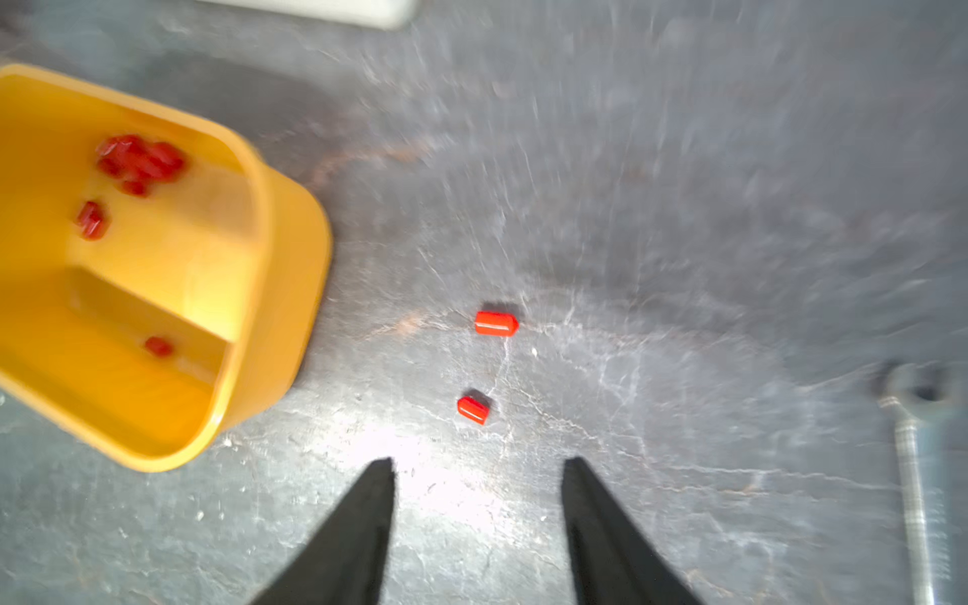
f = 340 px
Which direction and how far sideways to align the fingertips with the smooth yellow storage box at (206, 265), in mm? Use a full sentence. The side offset from the fingertips to the smooth yellow storage box at (206, 265) works out to 194 mm to the left.
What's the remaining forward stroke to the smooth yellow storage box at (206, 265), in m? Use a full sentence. In the pointing direction, the distance still to close between the jaws and the smooth yellow storage box at (206, 265) is 0.159 m.
